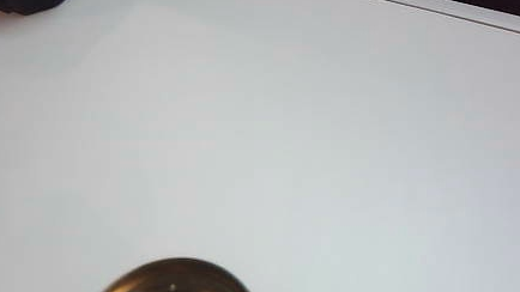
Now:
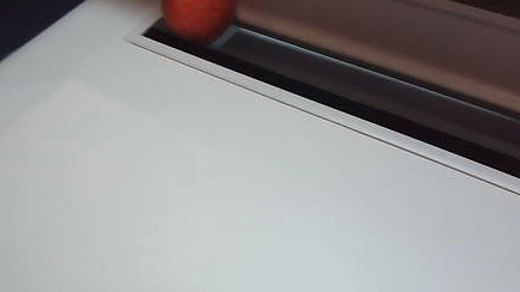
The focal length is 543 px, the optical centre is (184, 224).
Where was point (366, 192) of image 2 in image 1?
[471, 81]
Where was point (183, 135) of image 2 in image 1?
[262, 44]
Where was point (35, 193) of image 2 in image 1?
[115, 118]
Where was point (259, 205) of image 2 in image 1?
[349, 107]
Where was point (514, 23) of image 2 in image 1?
out of view
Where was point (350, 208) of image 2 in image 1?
[454, 101]
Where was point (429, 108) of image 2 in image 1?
out of view
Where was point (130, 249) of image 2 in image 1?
[213, 165]
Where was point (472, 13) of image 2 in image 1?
out of view
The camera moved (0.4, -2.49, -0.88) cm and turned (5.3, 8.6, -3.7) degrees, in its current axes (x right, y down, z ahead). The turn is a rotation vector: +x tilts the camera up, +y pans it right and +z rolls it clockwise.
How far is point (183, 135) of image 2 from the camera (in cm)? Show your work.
Match in image 1: (262, 44)
Lens distortion: small
Without the rotation = (262, 44) rotated by (-5.3, -8.6, 3.7) degrees = (188, 103)
Parallax in y = 103 − 135 = -32 px
Pixels from centre = 103 − 224 = -121 px
Depth = (focal length × move down − pixels from centre × move ahead) ÷ parallax = (543 × (-2.49) − (-121) × (-0.88)) ÷ (-32) = (-1352.07 − 106.48) ÷ (-32) = -1458.55 ÷ (-32) = 45.6 cm
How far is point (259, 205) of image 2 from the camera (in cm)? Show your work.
Match in image 1: (349, 107)
Lens distortion: small
Without the rotation = (349, 107) rotated by (-5.3, -8.6, 3.7) degrees = (267, 170)
Parallax in y = 170 − 205 = -35 px
Pixels from centre = 170 − 224 = -54 px
Depth = (focal length × move down − pixels from centre × move ahead) ÷ parallax = (543 × (-2.49) − (-54) × (-0.88)) ÷ (-35) = (-1352.07 − 47.52) ÷ (-35) = -1399.59 ÷ (-35) = 40.0 cm
